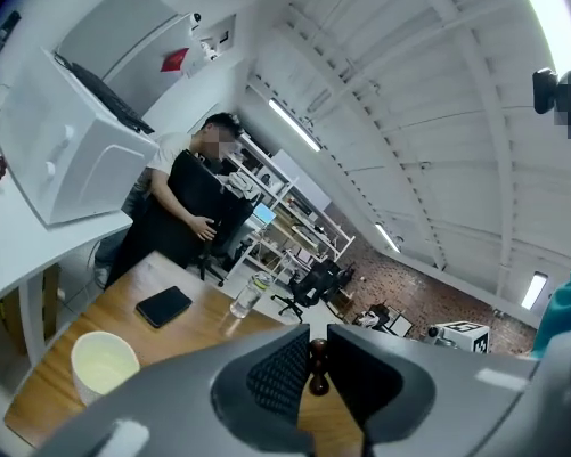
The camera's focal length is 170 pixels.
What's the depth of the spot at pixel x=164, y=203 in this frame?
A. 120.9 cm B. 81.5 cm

B. 81.5 cm

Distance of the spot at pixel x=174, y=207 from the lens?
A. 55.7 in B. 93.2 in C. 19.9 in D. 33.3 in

D. 33.3 in

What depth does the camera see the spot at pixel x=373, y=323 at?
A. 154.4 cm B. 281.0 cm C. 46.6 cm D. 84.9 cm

B. 281.0 cm

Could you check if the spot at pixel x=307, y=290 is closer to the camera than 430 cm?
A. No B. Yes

B. Yes

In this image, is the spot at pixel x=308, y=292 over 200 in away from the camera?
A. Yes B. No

B. No

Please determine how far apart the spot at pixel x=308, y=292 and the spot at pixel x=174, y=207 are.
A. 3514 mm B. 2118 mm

B. 2118 mm

